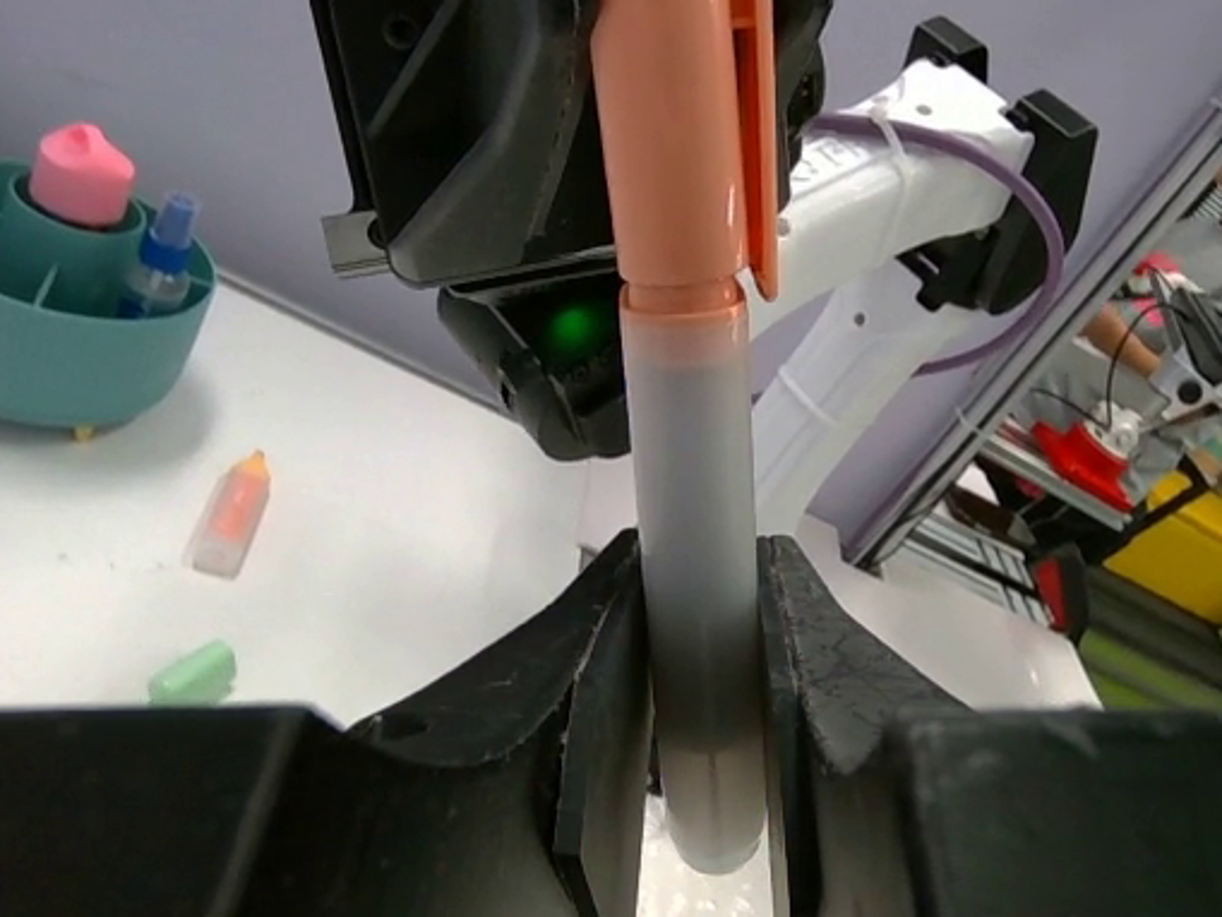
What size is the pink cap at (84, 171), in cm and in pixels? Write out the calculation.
Actual span ~ 5.1 cm
Opposite edges: (69, 222), (97, 128)
Span in pixels = sqrt((97 - 69)**2 + (222 - 128)**2) = 98 px
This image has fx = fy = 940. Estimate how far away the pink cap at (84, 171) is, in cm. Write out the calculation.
Depth = focal length * actual span / span in pixels = 940 * 5.1 / 98 = 48.9 cm
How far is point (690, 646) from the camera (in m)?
0.117
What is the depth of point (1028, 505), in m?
1.484
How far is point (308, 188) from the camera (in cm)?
75.4
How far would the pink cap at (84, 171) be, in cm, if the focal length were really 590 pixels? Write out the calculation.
Depth = focal length * actual span / span in pixels = 590 * 5.1 / 98 = 30.7 cm
